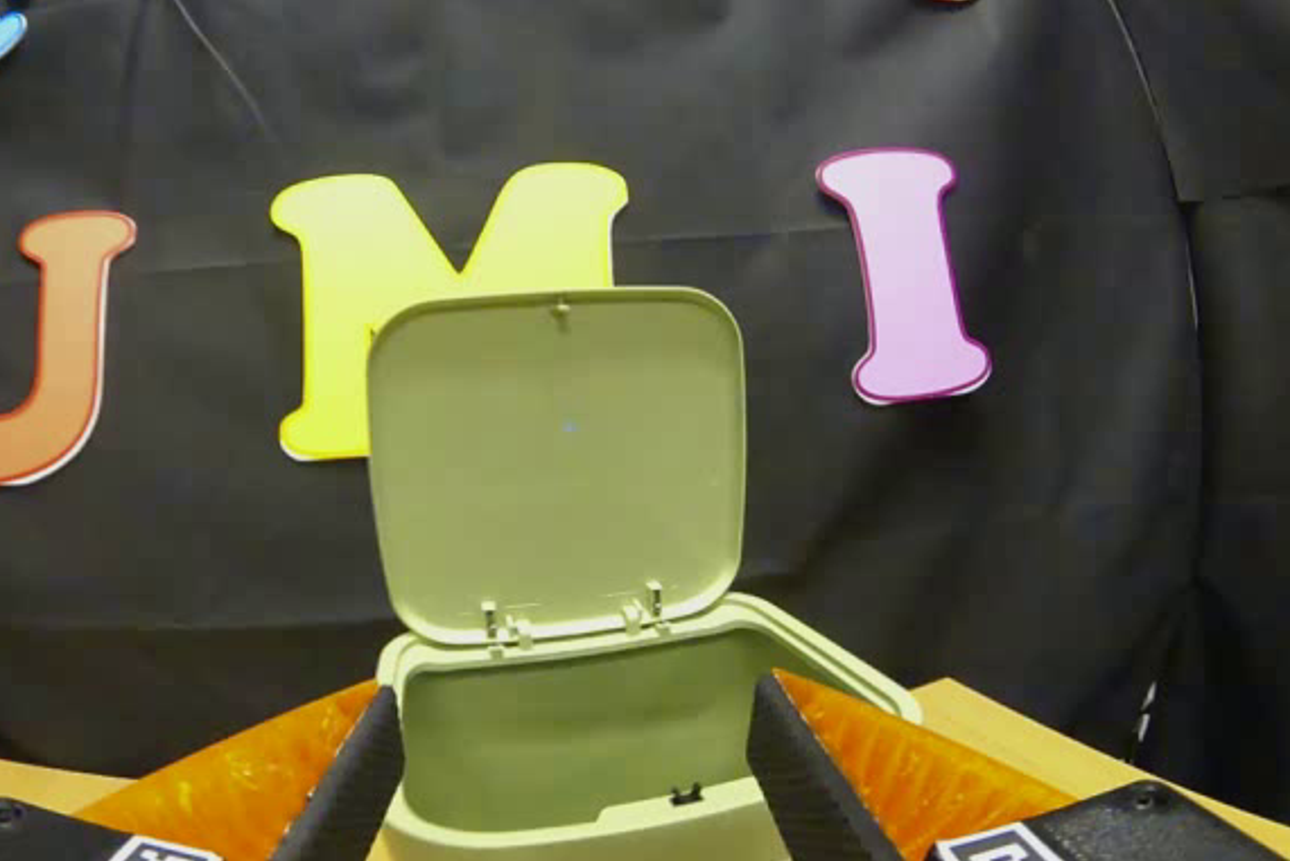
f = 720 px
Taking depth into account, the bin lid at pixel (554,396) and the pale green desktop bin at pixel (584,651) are 139 millimeters apart.
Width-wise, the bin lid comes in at 178 millimeters.
